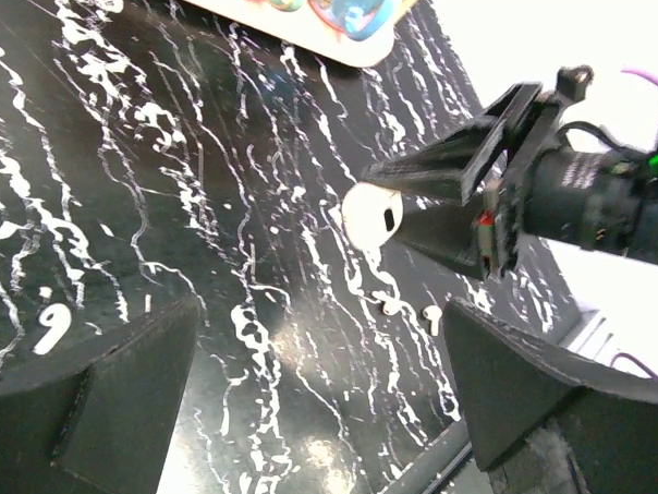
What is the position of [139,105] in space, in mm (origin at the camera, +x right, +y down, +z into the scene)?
(-161, -120, 359)

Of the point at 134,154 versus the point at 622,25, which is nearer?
the point at 134,154

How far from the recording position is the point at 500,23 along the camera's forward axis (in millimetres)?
748

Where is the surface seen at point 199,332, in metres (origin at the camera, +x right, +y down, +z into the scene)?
(-0.100, 0.066, 0.327)

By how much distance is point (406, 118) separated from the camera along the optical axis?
23.10 inches

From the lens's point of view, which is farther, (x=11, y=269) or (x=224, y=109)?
(x=224, y=109)

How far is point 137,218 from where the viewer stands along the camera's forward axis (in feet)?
1.073

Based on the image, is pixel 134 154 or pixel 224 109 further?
pixel 224 109

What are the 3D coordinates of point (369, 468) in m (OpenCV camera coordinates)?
(0.037, 0.198, 0.376)

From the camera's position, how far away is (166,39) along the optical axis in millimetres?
396

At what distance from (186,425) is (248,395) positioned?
52 millimetres

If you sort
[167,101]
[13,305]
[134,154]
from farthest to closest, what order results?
[167,101], [134,154], [13,305]

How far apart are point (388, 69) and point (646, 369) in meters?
0.670

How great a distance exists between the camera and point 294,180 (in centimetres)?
43.2

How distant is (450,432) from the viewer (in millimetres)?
449

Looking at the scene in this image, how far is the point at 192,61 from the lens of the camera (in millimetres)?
406

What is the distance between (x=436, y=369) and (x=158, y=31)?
17.36 inches

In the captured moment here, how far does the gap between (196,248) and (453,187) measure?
8.32 inches

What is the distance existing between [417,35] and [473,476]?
0.627 m

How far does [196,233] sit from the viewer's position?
352 mm

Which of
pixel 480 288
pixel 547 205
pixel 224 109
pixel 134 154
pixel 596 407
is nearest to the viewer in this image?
pixel 596 407

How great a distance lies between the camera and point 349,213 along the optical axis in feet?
0.925

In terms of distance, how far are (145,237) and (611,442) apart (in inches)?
12.74
